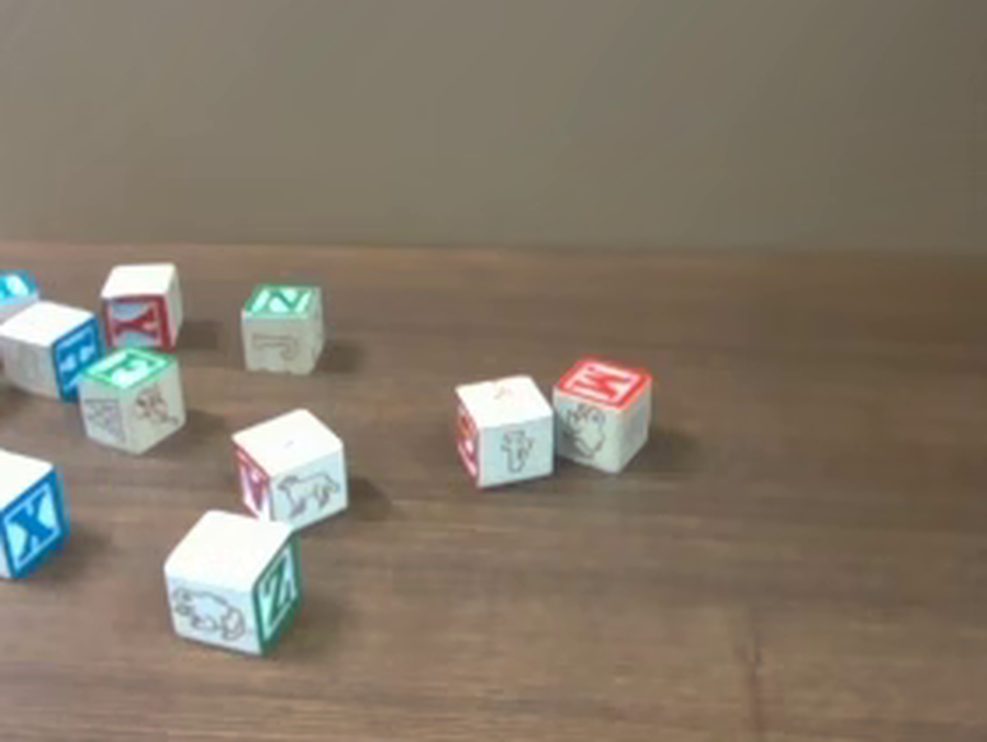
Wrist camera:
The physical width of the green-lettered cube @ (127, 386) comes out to 0.040 metres.
